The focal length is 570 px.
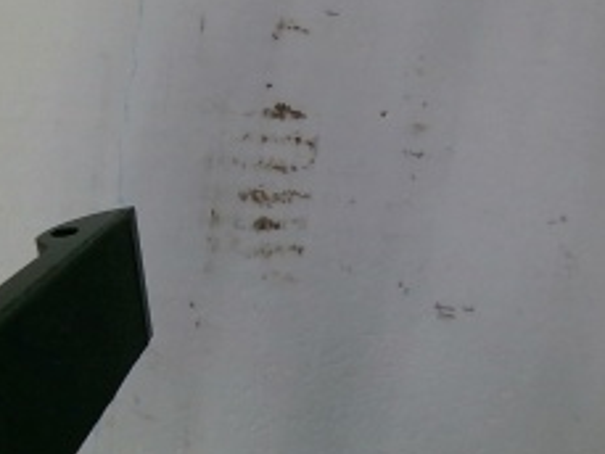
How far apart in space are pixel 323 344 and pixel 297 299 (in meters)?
0.021

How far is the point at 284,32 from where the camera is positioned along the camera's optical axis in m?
0.229

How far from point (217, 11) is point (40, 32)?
0.071 m

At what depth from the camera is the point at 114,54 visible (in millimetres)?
236

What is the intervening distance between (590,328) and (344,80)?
142mm

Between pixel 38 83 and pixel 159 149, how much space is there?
55mm

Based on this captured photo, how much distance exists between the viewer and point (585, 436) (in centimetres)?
22.6

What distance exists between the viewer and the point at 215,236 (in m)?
0.236

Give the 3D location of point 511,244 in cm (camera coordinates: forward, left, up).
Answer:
(22.4, -8.5, -0.7)

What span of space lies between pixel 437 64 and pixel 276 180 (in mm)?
80

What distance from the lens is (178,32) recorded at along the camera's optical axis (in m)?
0.233

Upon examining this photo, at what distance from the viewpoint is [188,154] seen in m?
0.235

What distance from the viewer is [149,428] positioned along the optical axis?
0.800ft

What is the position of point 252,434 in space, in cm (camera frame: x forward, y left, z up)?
(24.0, 2.0, -8.5)

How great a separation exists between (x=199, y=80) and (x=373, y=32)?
0.237ft

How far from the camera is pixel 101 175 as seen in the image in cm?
24.0

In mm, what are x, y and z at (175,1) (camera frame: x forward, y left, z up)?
(232, 50, 90)

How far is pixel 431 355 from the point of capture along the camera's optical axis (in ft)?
0.755
